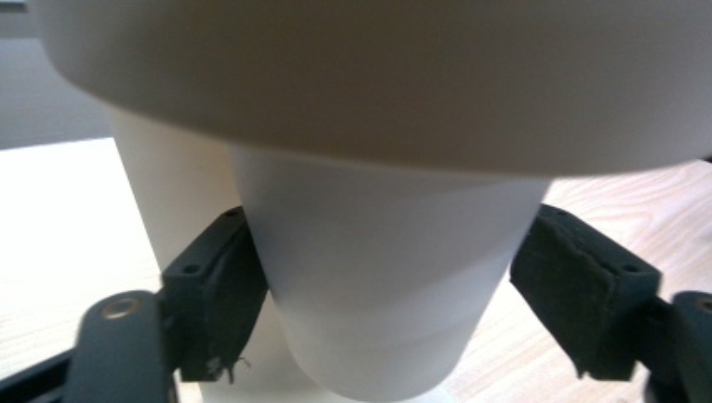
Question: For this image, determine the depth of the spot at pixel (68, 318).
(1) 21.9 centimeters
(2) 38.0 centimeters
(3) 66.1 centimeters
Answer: (1) 21.9 centimeters

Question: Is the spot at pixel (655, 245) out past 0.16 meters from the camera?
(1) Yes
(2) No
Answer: (1) Yes

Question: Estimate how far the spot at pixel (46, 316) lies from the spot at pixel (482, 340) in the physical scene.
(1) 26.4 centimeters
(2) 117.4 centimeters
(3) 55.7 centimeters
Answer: (1) 26.4 centimeters

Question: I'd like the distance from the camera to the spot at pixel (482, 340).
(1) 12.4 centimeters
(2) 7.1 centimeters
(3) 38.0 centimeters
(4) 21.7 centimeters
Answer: (4) 21.7 centimeters

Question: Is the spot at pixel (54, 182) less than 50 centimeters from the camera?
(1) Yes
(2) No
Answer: (1) Yes

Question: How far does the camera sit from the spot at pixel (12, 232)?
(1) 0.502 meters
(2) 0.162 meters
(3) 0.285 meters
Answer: (3) 0.285 meters

